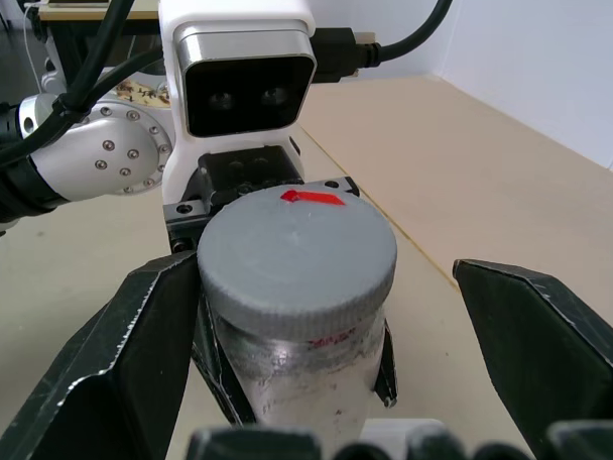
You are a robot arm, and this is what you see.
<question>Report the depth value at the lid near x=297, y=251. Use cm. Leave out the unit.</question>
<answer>9.1</answer>
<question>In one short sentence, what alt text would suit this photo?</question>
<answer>A robot gripper holds a clear container with a grey screw cap above a beige tabletop.</answer>
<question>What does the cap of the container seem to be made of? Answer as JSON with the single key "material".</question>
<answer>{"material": "plastic"}</answer>
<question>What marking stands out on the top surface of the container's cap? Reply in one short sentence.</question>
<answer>There is a small red mark near its far edge.</answer>
